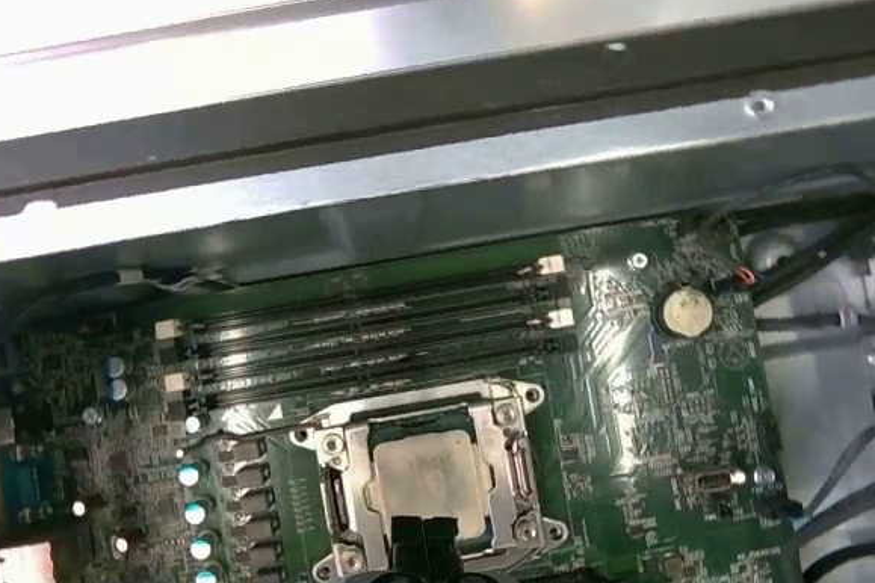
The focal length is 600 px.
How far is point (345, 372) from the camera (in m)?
0.240
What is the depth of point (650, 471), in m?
0.240
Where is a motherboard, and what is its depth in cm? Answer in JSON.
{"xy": [558, 393], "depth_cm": 24.1}
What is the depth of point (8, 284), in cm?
17.4
